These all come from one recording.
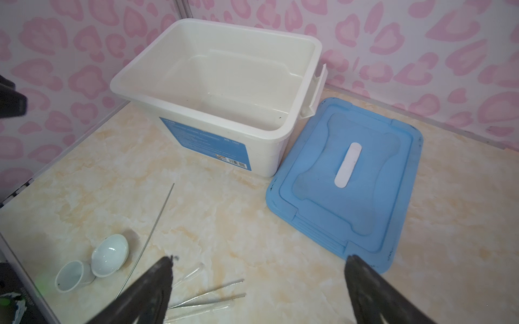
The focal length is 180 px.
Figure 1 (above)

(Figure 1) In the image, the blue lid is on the right.
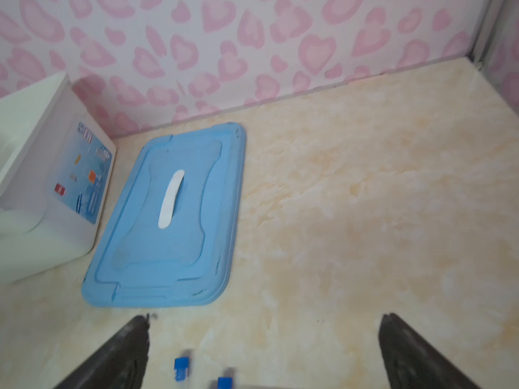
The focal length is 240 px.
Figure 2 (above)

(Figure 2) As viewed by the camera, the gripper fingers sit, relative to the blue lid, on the right.
